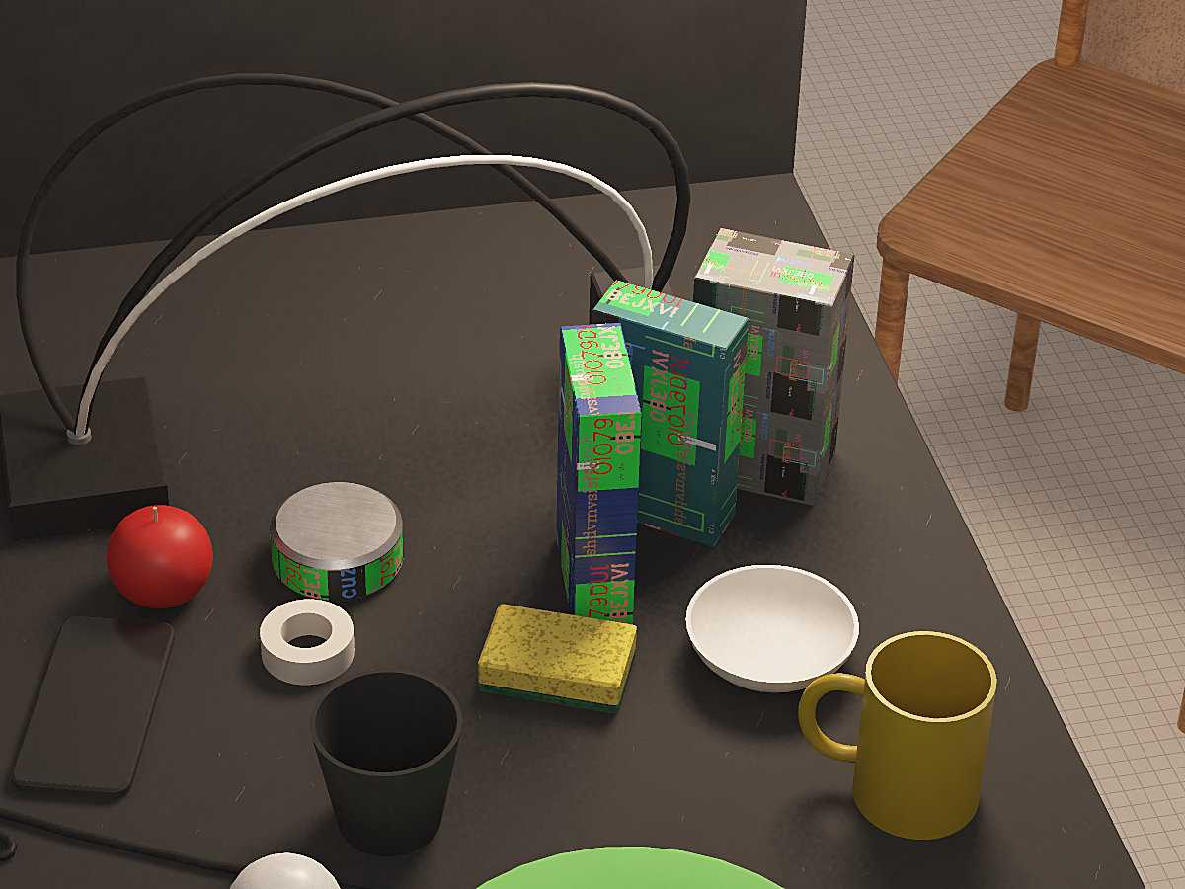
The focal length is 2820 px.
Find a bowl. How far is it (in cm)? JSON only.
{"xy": [771, 627], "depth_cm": 178.3}
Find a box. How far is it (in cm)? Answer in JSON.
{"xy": [784, 355], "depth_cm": 181.3}
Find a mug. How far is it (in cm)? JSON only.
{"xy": [905, 750], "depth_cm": 160.9}
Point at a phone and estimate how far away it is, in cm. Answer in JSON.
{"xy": [94, 707], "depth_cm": 170.9}
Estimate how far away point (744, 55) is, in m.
2.152
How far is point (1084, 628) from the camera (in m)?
2.980
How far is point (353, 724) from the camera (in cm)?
164.5
